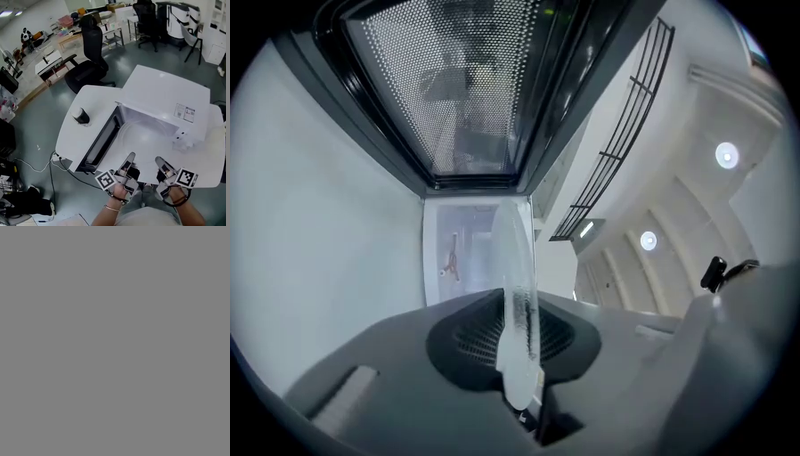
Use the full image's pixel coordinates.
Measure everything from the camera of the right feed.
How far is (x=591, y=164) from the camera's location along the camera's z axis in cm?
219.3

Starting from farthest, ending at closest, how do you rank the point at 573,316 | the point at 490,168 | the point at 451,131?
the point at 490,168, the point at 451,131, the point at 573,316

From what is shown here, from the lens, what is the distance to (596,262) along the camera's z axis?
15.712 feet

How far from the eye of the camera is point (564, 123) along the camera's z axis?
103mm

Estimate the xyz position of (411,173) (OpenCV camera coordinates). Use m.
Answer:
(-0.143, -0.076, 0.159)

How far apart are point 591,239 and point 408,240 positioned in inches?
207.30

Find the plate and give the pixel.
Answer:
[514,293]

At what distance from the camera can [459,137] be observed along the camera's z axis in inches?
5.41

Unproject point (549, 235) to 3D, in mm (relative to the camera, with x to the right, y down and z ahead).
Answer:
(1105, 280, 3916)

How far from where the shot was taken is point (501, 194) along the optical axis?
0.263m

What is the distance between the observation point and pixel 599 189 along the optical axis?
294.9 cm

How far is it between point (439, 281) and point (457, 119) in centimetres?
28.2

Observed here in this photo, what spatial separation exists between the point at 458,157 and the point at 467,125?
0.186 feet

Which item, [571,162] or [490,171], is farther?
[571,162]

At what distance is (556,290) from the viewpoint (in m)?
3.621

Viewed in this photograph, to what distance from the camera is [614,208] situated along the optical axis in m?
3.513

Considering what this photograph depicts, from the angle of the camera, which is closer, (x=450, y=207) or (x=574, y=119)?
(x=574, y=119)

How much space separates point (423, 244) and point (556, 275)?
4056 millimetres
